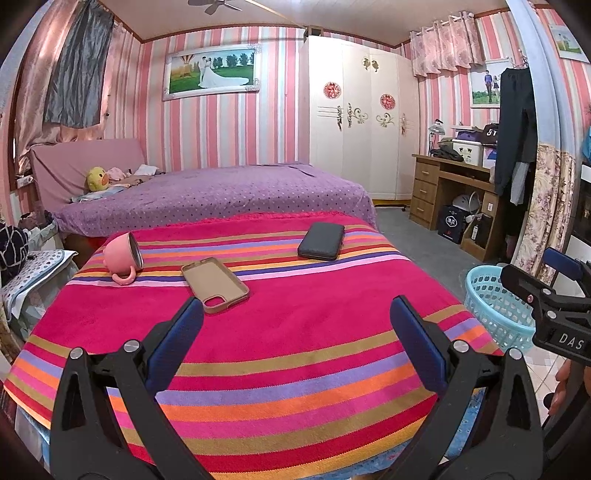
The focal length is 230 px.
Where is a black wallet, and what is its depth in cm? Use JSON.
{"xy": [321, 244], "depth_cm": 45.7}
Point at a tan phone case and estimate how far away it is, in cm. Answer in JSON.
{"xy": [208, 277], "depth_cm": 36.3}
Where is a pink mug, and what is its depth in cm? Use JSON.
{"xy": [122, 254], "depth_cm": 32.2}
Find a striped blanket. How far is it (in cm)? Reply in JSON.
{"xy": [298, 382], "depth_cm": 19.2}
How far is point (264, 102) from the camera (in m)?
2.620
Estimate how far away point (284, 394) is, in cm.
17.8
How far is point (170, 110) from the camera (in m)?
2.376
